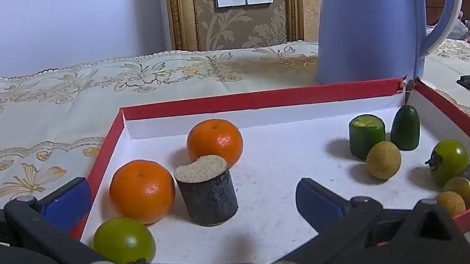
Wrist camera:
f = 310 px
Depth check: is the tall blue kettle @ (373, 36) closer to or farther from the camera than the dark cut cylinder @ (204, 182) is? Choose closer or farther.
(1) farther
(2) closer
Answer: (1) farther
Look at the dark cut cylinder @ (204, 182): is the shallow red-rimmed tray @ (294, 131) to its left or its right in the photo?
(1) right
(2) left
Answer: (1) right
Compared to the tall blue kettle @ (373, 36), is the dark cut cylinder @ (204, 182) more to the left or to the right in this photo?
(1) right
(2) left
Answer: (2) left
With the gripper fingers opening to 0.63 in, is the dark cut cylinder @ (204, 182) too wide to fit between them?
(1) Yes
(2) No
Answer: (1) Yes
